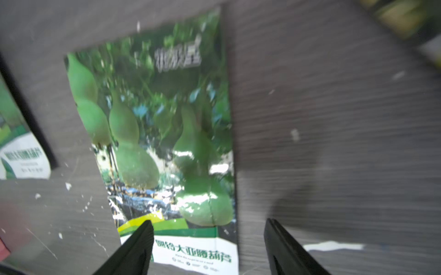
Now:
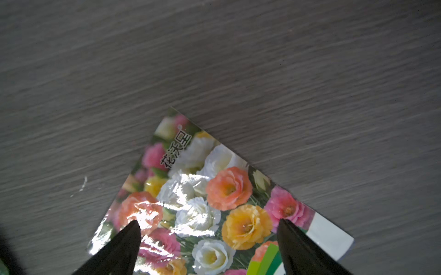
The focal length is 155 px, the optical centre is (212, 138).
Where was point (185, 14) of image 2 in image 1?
out of view
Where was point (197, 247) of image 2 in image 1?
out of view
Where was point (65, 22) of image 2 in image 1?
out of view
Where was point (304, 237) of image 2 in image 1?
on the gripper
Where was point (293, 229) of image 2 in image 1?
on the gripper
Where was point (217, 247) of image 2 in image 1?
out of view
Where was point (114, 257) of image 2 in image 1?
on the gripper
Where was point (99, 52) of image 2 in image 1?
out of view
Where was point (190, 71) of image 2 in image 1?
out of view
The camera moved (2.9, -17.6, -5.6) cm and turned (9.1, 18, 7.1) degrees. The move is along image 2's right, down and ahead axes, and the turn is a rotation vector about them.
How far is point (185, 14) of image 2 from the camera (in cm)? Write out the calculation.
Same point in image 1: out of view, so can't triangulate
Depth by eye ≈ 8.8 cm
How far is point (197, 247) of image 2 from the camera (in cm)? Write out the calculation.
Same point in image 1: out of view, so can't triangulate
Depth by eye ≈ 11.8 cm
